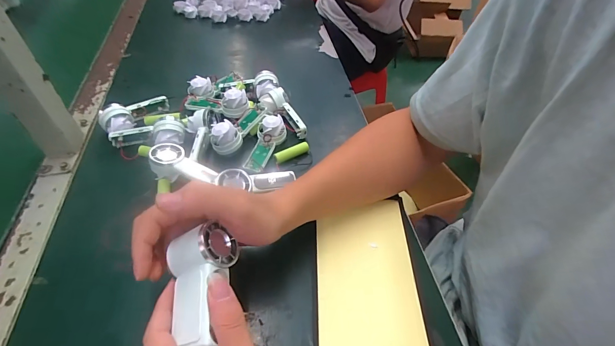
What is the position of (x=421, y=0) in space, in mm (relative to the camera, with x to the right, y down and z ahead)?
(693, -1047, 1964)

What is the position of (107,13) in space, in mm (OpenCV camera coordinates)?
(-823, -654, 1332)

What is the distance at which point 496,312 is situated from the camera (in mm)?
313

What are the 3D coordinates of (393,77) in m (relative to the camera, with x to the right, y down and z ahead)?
(0.473, -0.526, 1.794)

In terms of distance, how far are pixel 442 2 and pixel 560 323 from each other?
219.2 centimetres

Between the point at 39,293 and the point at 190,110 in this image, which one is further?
the point at 190,110

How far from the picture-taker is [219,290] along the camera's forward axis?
0.228 m

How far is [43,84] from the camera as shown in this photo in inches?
14.54

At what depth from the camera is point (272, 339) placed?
0.968ft

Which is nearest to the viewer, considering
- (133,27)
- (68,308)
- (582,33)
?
(582,33)

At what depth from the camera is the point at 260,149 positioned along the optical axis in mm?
438

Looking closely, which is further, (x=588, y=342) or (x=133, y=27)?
(x=133, y=27)

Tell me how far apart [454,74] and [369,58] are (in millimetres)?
729

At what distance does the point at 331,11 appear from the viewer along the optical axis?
0.940m

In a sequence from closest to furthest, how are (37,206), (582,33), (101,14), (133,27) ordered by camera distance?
(582,33) < (37,206) < (133,27) < (101,14)

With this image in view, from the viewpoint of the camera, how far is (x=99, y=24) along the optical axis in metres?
1.345

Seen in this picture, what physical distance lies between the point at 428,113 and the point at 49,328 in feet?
1.371

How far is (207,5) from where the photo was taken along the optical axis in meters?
0.691

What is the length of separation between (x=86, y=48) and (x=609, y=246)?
5.614ft

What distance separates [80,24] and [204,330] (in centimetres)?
153.8

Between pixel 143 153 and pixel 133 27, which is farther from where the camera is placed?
pixel 133 27

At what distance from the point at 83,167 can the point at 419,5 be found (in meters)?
2.002

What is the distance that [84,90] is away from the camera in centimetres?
51.7
